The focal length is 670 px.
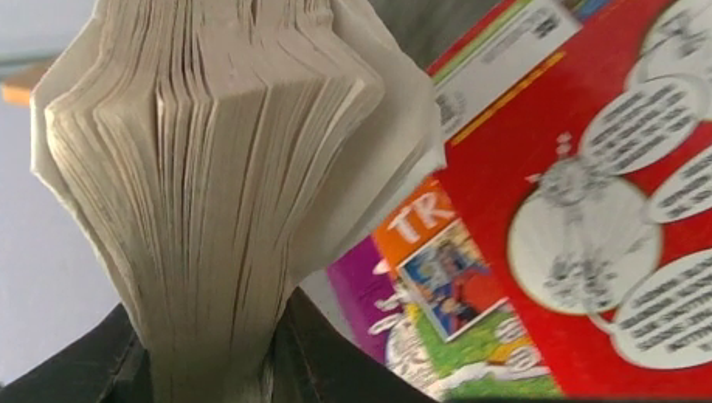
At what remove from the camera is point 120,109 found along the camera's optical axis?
9.1 centimetres

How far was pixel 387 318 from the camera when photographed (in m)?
0.307

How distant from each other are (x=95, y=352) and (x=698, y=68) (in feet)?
0.652

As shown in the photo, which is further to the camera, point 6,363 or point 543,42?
point 6,363

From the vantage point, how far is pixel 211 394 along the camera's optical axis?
0.118m

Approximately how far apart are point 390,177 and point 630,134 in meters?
0.135

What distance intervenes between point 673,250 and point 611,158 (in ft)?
0.113

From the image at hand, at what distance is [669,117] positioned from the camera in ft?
0.736

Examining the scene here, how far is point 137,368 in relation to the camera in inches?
3.57

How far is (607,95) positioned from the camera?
23.7cm

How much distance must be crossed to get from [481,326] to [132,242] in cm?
18.5

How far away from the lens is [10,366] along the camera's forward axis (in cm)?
73.5

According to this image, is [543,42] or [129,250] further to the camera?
[543,42]

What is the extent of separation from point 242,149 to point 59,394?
0.142 feet

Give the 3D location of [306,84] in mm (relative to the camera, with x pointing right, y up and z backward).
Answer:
(-8, 17, -100)

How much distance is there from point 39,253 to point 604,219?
29.02 inches

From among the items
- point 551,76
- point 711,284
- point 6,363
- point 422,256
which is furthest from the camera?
point 6,363

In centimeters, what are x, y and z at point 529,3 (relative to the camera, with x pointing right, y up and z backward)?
(6.2, 7.3, -26.2)

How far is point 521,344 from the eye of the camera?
251mm

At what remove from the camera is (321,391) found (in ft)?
0.275

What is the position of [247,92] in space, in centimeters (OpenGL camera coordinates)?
(-1.6, 1.6, -9.6)

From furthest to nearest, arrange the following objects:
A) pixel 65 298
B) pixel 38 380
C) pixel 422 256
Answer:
1. pixel 65 298
2. pixel 422 256
3. pixel 38 380

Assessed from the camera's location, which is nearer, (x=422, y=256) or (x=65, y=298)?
(x=422, y=256)
